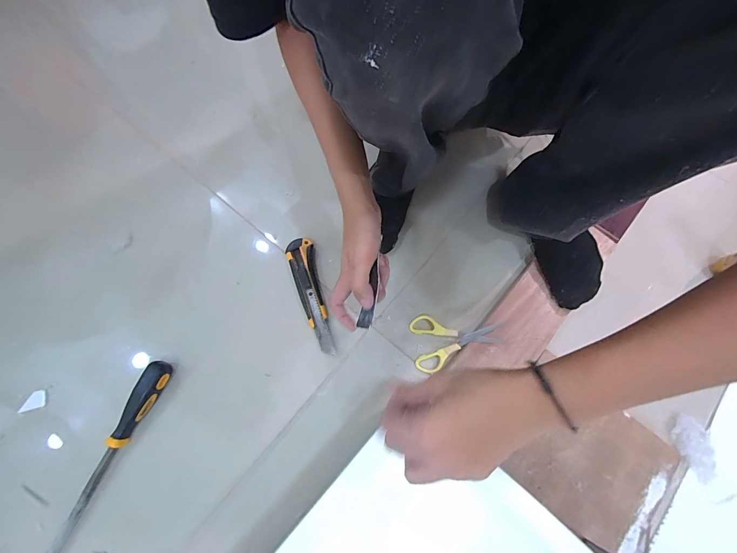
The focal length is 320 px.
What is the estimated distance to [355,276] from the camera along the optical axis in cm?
32.6

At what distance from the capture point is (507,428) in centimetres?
23.0

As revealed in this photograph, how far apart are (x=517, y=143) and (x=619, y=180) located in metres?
0.383

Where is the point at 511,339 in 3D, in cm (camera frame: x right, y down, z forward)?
(19.8, 8.8, 44.2)

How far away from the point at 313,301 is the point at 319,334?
1.95 inches

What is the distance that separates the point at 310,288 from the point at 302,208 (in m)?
0.138

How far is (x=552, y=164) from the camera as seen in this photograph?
0.347 meters

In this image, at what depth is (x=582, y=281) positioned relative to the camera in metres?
0.454

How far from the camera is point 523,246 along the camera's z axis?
0.512m

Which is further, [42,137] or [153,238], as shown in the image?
[42,137]

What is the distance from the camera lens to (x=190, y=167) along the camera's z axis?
1.789 ft

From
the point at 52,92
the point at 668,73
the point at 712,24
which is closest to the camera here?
the point at 712,24

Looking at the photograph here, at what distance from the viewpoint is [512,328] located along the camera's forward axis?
45.0cm

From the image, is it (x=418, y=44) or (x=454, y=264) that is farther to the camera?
(x=454, y=264)

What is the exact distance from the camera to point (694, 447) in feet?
1.357

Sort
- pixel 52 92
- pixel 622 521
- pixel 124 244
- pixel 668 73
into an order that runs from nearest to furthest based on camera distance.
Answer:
1. pixel 668 73
2. pixel 622 521
3. pixel 124 244
4. pixel 52 92

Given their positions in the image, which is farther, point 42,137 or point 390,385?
point 42,137

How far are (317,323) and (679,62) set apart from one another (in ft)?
1.341

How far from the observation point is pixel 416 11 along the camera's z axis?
0.466ft

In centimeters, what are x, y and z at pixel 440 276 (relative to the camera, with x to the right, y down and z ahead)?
(11.2, 0.0, 49.5)

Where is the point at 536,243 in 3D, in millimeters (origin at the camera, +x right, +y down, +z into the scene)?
(257, -50, 488)

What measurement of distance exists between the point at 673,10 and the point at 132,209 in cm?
62.1

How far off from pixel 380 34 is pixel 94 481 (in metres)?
0.544
